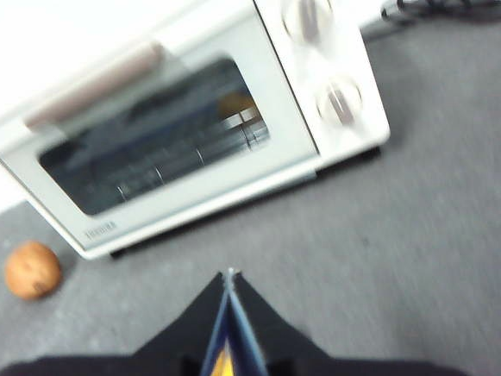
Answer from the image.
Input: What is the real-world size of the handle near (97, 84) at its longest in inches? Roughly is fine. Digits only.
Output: 5
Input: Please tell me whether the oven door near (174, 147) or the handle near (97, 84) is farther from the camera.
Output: oven door
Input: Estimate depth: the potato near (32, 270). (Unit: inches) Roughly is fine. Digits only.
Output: 19
